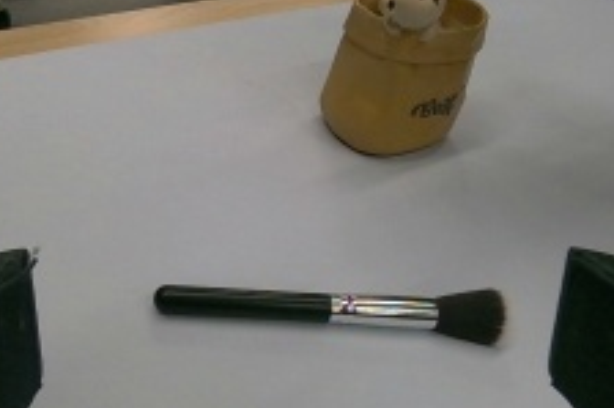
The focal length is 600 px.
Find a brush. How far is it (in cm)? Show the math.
Location: (330, 310)
Opposite edges: (160, 311), (502, 317)
Size in pixels = √((502 - 160)² + (317 - 311)²) = 342 px
Actual size ≈ 14.4 cm
Depth = focal length · actual size / size in pixels = 600 · 14.4 / 342 = 25.3 cm
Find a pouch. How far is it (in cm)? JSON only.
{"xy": [398, 78], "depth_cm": 31.9}
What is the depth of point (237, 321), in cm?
25.4
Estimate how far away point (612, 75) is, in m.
0.463
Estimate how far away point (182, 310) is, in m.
0.252
